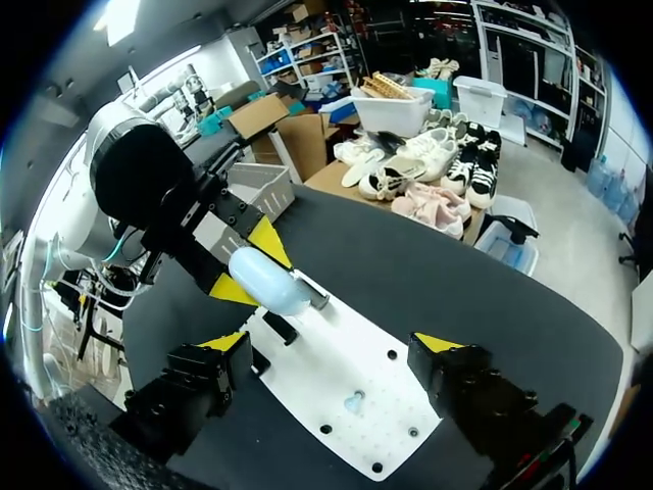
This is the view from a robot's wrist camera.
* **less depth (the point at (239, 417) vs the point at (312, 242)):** the point at (239, 417)
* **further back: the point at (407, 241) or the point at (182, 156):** the point at (407, 241)
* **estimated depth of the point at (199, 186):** 13.4cm
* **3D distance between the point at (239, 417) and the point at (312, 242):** 31.6cm
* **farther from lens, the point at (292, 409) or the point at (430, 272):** the point at (430, 272)
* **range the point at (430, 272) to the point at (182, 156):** 31.5cm
